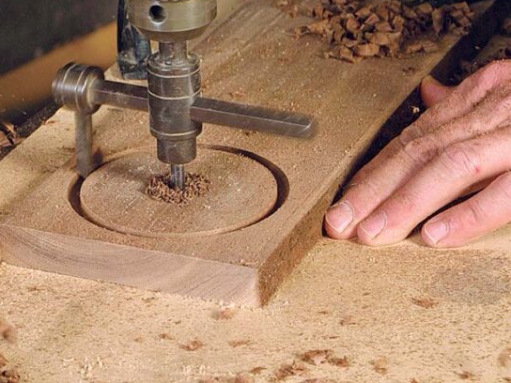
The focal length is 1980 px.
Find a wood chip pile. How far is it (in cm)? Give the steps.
Pixel: (380, 27)
Edge pixels: (292, 31), (470, 27)
Apparent span = √((470 - 292)² + (31 - 27)²) = 178 px
Real span ≈ 9.9 cm
Depth = focal length · real span / apparent span = 1980 · 9.9 / 178 = 110.1 cm
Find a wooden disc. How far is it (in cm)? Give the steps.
Pixel: (178, 219)
Edge pixels: (79, 199), (276, 191)
Apparent span = √((276 - 79)² + (199 - 191)²) = 197 px
Real span ≈ 9.4 cm
Depth = focal length · real span / apparent span = 1980 · 9.4 / 197 = 94.5 cm
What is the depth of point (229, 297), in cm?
90.2
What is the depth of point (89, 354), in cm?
87.2
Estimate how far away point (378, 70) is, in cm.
105.8
